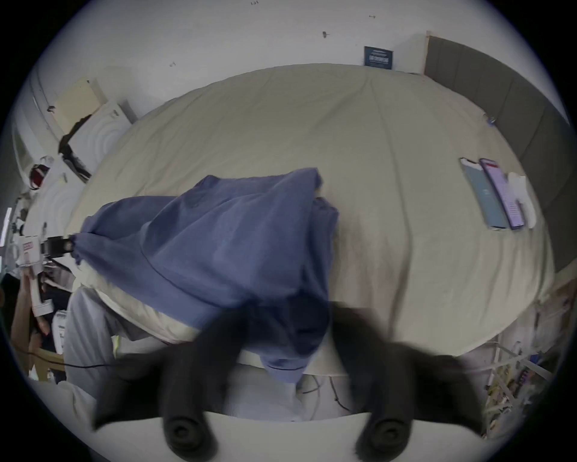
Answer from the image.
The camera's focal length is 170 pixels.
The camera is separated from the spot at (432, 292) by 12.4 cm.
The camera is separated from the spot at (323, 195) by 18.9 cm.
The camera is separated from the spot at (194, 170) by 24.8 cm.
